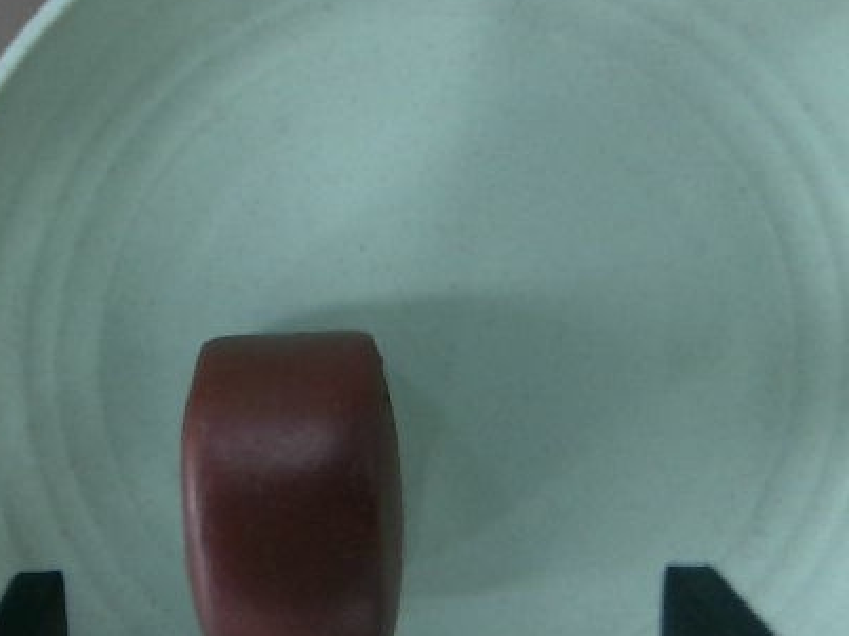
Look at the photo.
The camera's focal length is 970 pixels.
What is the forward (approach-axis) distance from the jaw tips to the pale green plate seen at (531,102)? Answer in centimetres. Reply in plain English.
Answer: Counting only the direction the gripper points, the pale green plate seen at (531,102) is ahead of the jaw tips by 3.1 cm.
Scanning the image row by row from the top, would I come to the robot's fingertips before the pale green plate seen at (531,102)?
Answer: No.
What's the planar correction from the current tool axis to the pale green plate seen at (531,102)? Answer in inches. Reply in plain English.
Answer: The alignment correction needed for the pale green plate seen at (531,102) in the end effector's frame is 1.4 in to the right and 3.2 in up.
